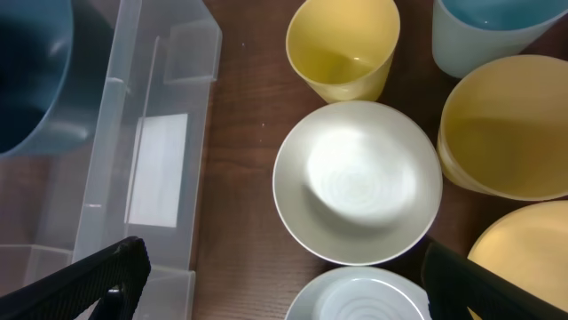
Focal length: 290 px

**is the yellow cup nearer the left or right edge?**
Right.

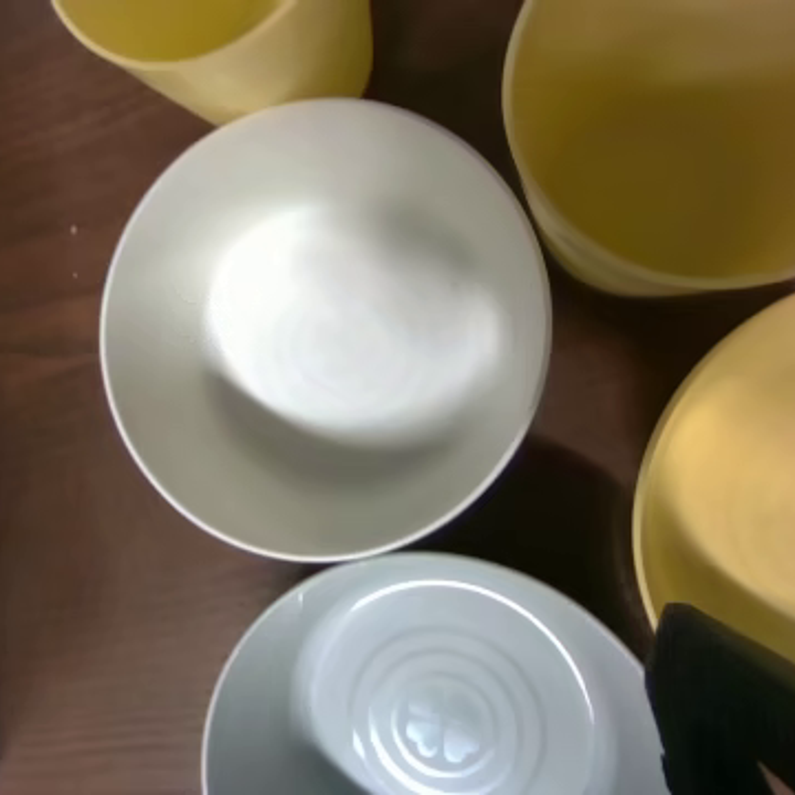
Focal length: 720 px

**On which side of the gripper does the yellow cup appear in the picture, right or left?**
Left.

